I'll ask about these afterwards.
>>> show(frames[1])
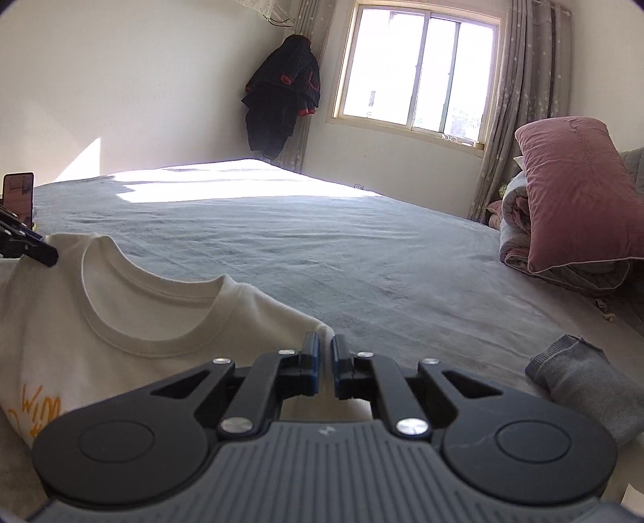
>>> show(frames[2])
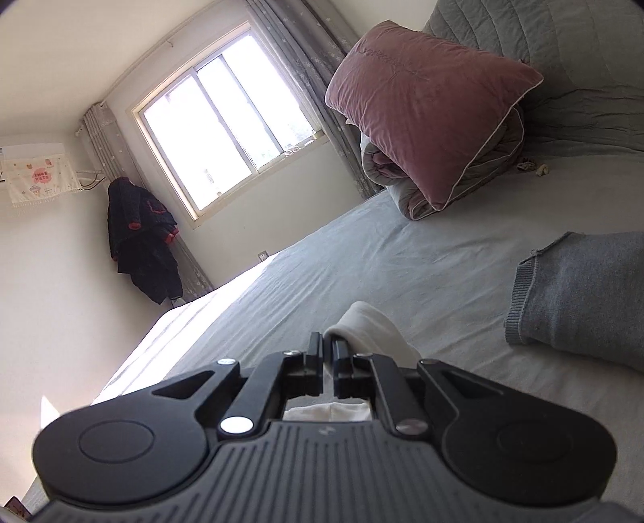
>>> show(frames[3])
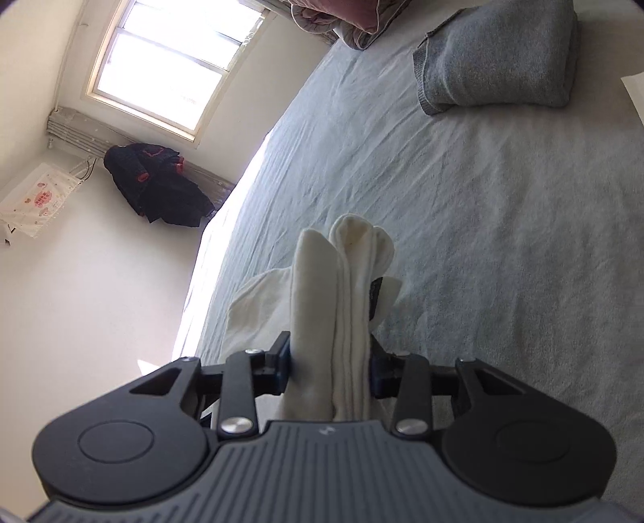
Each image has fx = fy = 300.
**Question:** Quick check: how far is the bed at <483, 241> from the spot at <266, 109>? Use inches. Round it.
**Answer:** Approx. 100 inches.

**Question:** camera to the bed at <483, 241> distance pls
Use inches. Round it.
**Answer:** Approx. 8 inches.

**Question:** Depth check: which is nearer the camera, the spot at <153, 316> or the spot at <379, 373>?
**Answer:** The spot at <379, 373>.

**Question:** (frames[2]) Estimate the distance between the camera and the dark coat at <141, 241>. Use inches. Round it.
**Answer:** Approx. 84 inches.

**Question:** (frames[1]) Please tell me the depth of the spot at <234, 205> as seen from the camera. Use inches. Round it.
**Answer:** Approx. 33 inches.

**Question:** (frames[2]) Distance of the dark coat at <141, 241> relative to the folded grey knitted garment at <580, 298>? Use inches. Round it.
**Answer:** Approx. 103 inches.

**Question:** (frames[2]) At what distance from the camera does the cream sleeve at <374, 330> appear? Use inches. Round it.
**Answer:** Approx. 5 inches.

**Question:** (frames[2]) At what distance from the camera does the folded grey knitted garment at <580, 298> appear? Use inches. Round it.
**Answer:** Approx. 8 inches.

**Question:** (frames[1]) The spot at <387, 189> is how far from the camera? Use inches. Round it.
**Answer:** Approx. 99 inches.

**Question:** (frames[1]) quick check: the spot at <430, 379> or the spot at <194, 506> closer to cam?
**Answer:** The spot at <194, 506>.

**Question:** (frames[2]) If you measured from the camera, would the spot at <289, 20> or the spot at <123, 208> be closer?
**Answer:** The spot at <289, 20>.

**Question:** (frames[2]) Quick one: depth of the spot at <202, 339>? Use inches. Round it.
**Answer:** Approx. 36 inches.

